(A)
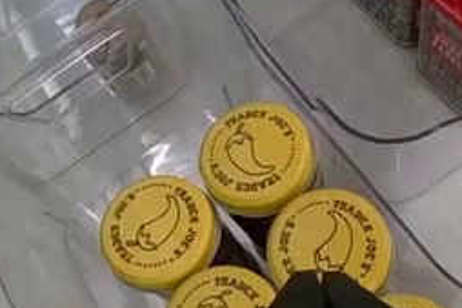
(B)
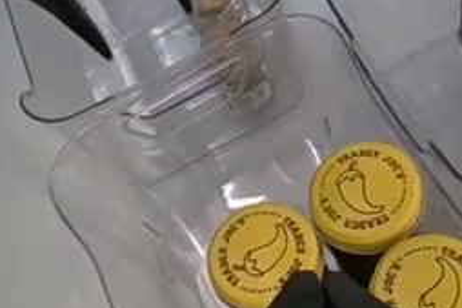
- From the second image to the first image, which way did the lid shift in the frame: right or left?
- left
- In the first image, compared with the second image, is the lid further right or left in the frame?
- left
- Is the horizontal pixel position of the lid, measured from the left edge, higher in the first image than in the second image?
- no
